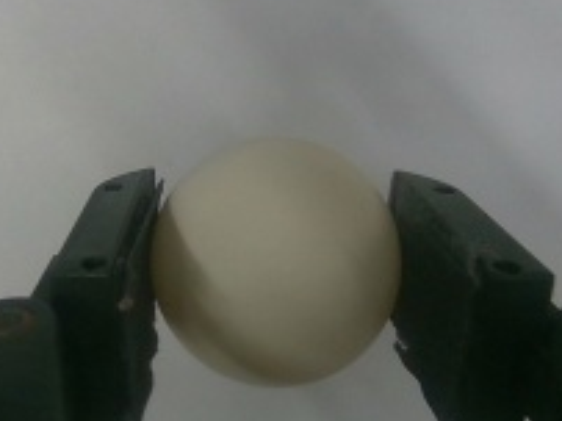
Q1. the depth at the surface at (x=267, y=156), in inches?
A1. 3.8

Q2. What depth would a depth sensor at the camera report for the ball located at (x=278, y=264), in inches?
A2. 3.5

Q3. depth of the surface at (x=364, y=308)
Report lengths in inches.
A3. 3.6

